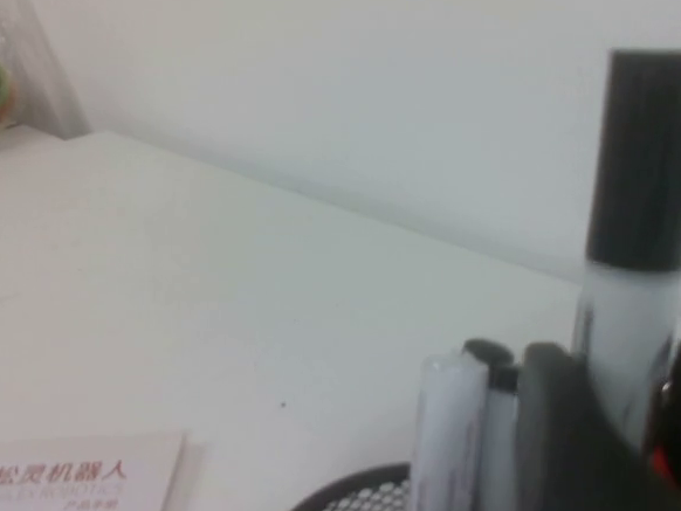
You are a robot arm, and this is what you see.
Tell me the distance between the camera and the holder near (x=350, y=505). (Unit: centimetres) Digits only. 21.1
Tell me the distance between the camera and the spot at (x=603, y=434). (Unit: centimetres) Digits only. 8.3
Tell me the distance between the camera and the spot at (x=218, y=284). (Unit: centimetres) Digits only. 55.0
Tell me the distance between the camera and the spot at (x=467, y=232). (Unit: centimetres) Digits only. 58.2
